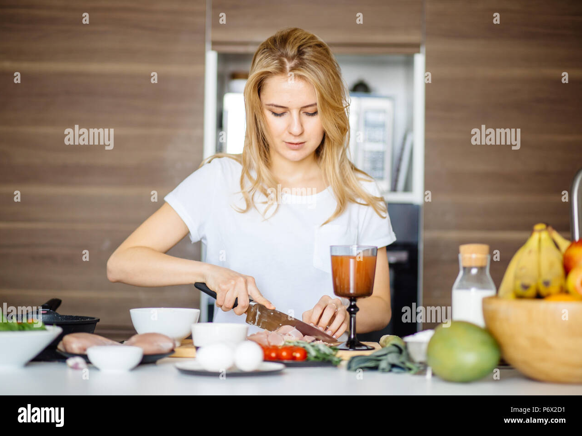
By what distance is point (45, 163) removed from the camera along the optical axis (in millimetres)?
2734

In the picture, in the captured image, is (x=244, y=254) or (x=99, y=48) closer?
(x=244, y=254)

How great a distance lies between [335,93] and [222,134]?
3.87 ft

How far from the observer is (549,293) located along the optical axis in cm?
84

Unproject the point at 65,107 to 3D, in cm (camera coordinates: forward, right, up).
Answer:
(274, -108, 53)

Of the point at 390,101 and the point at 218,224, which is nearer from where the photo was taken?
the point at 218,224

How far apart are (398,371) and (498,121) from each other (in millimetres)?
2137

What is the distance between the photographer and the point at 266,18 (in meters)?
2.72

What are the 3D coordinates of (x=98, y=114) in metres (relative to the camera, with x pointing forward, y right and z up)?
(2.74, -0.93, 0.50)

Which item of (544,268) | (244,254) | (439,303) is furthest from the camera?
(439,303)

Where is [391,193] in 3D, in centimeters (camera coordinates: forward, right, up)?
(283, 50, 12)

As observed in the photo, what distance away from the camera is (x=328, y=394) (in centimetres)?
73

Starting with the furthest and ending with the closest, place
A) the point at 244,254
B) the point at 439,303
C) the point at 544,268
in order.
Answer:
the point at 439,303 → the point at 244,254 → the point at 544,268

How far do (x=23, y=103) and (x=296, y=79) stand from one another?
170cm

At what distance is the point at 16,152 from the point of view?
8.98ft

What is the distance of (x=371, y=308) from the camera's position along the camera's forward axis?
170cm

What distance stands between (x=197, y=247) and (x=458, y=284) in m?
1.83

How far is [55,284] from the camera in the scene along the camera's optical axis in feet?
8.92

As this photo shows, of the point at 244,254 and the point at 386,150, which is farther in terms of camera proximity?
the point at 386,150

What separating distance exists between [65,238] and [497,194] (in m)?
2.09

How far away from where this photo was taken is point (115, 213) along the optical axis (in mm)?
2724

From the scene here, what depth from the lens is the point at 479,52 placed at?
2.75 meters
